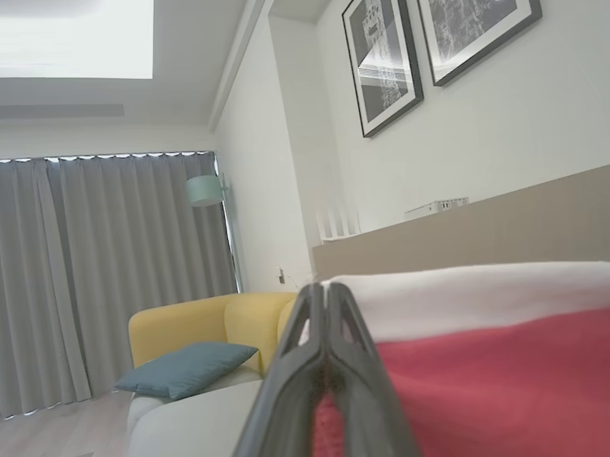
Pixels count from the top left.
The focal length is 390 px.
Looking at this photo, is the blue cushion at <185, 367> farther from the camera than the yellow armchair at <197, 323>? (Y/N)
N.

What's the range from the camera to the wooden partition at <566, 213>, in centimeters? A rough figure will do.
75 centimeters.

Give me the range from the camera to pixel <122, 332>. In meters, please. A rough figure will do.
3.36 meters.

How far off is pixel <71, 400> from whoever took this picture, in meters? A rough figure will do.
3.11 meters.

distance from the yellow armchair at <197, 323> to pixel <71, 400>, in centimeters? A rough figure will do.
144 centimeters.

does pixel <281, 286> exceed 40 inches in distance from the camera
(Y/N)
Y.

